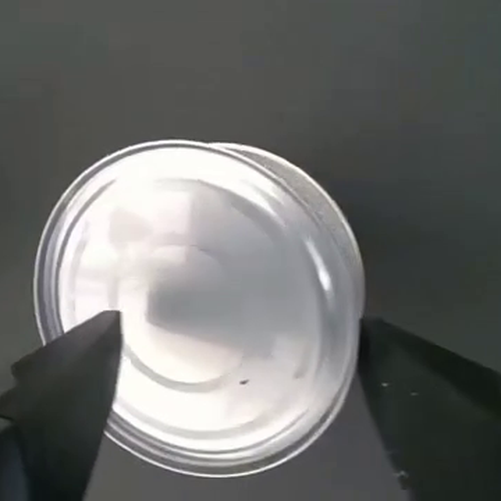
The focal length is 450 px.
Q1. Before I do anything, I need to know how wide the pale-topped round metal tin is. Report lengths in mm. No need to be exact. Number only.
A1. 83

